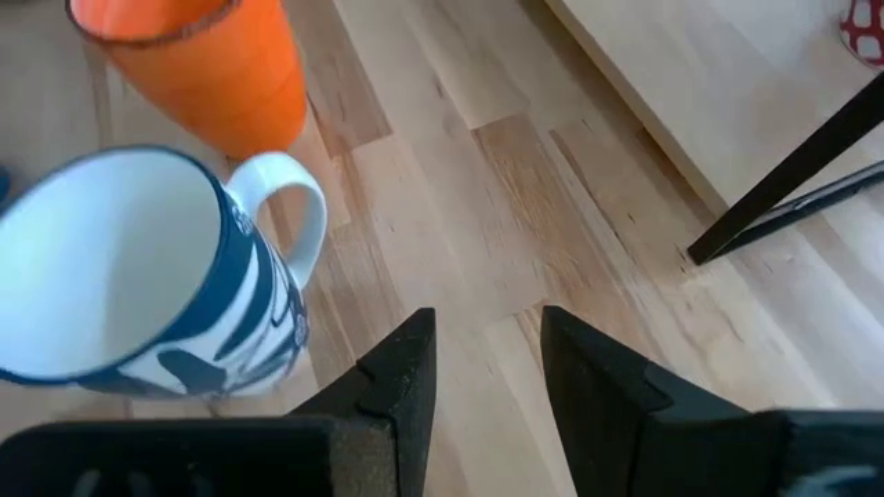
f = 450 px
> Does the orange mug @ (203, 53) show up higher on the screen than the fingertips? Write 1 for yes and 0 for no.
1
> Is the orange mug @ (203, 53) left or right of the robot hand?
left
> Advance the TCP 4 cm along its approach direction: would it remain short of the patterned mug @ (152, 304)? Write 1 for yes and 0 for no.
1
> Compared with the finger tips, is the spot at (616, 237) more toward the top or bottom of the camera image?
top
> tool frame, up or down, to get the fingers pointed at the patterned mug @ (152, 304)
down
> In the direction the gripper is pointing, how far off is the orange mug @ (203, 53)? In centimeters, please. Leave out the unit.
11.9
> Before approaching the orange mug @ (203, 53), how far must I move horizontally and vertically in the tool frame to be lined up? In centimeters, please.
left 12.0, then up 6.8
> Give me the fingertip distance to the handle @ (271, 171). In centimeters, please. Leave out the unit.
10.4
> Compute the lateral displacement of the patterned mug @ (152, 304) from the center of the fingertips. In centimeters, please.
left 12.8
